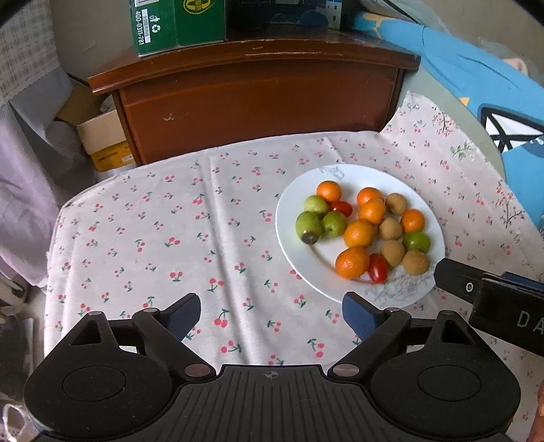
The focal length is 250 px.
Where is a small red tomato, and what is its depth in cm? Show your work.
Pixel: (378, 264)
Edges: (376, 283), (379, 253)
Apparent size = sqrt((379 - 376)^2 + (283 - 253)^2) = 30 px
Physical size ≈ 2.9 cm
Distance = focal length * physical size / apparent size = 250 * 2.9 / 30 = 24.2 cm
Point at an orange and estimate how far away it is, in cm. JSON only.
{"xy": [352, 263], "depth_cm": 22.3}
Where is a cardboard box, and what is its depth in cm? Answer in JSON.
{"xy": [169, 33], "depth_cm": 20.8}
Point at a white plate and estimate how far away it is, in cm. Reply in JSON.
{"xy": [312, 263], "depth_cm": 24.4}
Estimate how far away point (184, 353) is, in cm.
6.7
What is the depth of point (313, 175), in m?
0.317
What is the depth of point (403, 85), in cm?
35.3
